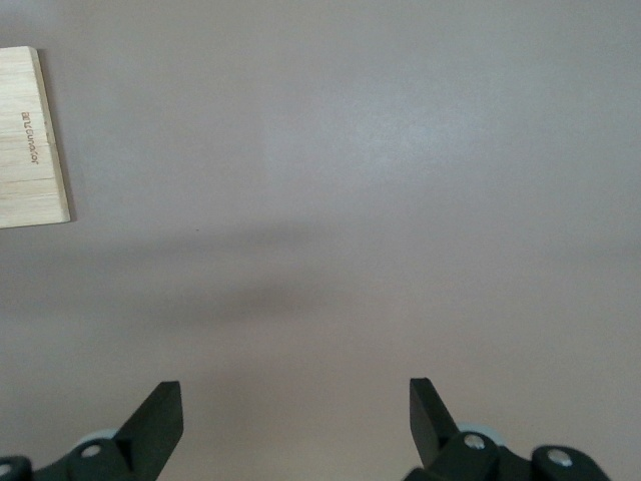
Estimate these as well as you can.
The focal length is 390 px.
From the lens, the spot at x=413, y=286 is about 58 centimetres away.
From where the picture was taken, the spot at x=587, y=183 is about 55 centimetres away.
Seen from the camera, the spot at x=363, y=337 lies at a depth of 59 centimetres.
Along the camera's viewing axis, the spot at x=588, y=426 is 61 centimetres out.
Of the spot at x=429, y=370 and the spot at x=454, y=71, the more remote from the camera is the spot at x=429, y=370.
